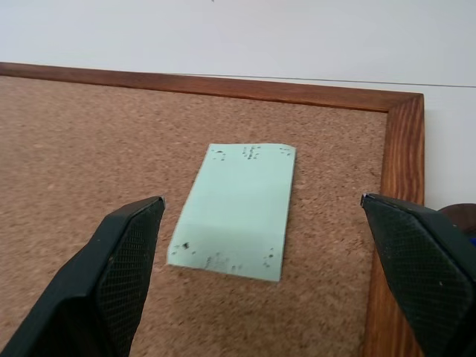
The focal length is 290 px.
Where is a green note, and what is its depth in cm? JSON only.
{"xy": [236, 210], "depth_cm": 13.8}
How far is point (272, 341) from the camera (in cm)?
10.3
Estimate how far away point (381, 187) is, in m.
0.132
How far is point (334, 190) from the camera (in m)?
0.137
